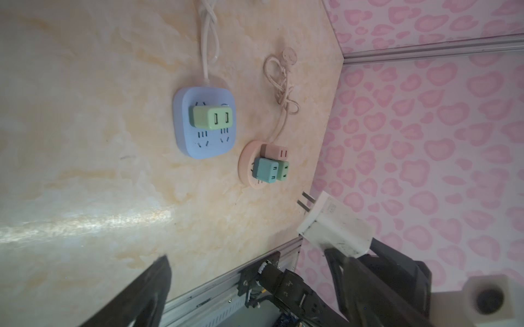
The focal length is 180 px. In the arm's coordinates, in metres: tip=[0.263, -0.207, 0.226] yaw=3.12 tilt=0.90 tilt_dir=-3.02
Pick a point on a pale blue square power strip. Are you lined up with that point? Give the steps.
Pale blue square power strip: pixel (187, 135)
Spot straight below the gripper: (111, 167)
Error right in the image ≈ 0.084 m
Error up in the image ≈ 0.027 m
Image right, in the arm's axes = (cos(yaw), sin(yaw)) = (cos(3.12), sin(3.12)) = (-1.000, 0.022)
Image up, in the arm's axes = (-sin(yaw), cos(yaw)) = (-0.022, -1.000)
Move = error right · image right + error up · image up = 0.084 · (-1.000, 0.022) + 0.027 · (-0.022, -1.000) = (-0.085, -0.025) m
Goal = tip + move = (0.263, -0.207) + (-0.085, -0.025) = (0.178, -0.232) m
Length of the move = √((-0.085)² + (-0.025)²) = 0.089 m
Lined up (within 0.02 m)? 0.089 ≥ 0.02, so no
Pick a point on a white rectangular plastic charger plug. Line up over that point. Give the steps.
White rectangular plastic charger plug: pixel (334, 226)
Spot straight below the gripper: (111, 167)
Error right in the image ≈ 0.099 m
Error up in the image ≈ -0.028 m
Image right, in the arm's axes = (cos(yaw), sin(yaw)) = (cos(3.12), sin(3.12)) = (-1.000, 0.022)
Image up, in the arm's axes = (-sin(yaw), cos(yaw)) = (-0.022, -1.000)
Move = error right · image right + error up · image up = 0.099 · (-1.000, 0.022) + (-0.028) · (-0.022, -1.000) = (-0.098, 0.030) m
Goal = tip + move = (0.263, -0.207) + (-0.098, 0.030) = (0.165, -0.177) m
Length of the move = √((-0.098)² + 0.030²) = 0.102 m
Lined up already (within 0.02 m)? 0.102 ≥ 0.02, so no
